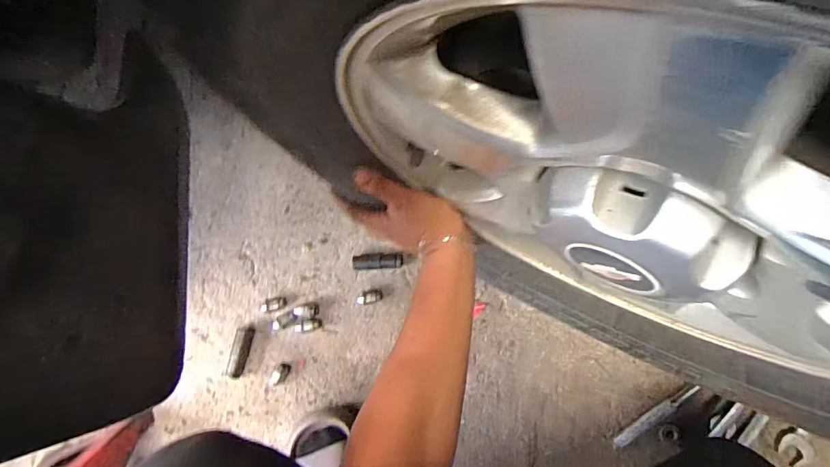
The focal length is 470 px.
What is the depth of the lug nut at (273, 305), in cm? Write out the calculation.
Edge pixels: (259, 307), (287, 301)
Real size ≈ 4.5 cm
Apparent size = sqrt((287 - 259)^2 + (307 - 301)^2) = 29 px
Distance = focal length * real size / apparent size = 470 * 4.5 / 29 = 72.9 cm
